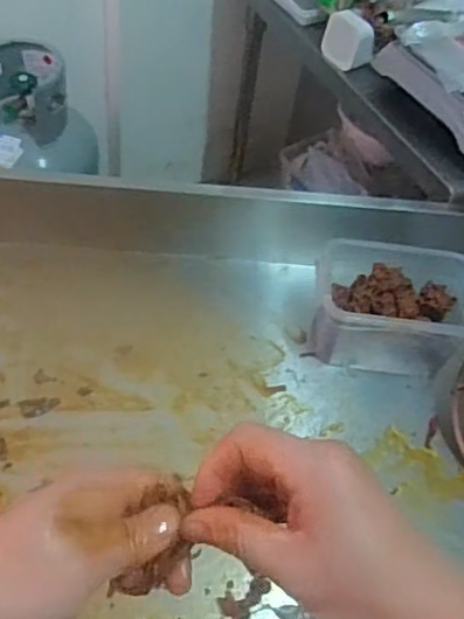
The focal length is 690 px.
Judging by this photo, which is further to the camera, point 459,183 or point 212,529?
point 459,183

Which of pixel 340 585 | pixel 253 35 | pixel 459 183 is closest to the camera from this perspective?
pixel 340 585

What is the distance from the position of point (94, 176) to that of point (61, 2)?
443 mm

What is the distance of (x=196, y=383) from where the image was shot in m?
1.007

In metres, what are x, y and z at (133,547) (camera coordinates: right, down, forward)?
(-0.045, 0.107, 0.313)

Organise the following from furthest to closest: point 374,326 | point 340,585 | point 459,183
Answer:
point 459,183
point 374,326
point 340,585

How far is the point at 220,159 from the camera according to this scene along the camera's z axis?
1.772 m

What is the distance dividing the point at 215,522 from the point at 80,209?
89.8cm

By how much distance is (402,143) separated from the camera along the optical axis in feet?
3.778

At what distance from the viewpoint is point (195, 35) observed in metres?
1.754

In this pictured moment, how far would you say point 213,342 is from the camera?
3.471 feet

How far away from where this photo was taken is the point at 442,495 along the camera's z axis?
944 millimetres

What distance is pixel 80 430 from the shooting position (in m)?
0.957

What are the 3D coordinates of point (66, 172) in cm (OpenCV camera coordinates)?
(-35.2, -29.2, 143.0)

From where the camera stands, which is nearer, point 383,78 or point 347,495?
point 347,495

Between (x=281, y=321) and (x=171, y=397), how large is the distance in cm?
22.5

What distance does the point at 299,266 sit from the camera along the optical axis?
1155 millimetres

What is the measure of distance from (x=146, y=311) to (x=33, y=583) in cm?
79.8

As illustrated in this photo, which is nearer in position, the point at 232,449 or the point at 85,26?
the point at 232,449

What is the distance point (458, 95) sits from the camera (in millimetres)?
1036

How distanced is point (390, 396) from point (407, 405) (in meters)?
0.026

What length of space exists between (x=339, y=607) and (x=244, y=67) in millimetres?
1443

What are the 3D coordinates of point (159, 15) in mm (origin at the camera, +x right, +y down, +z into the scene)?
(-189, -768, 1756)
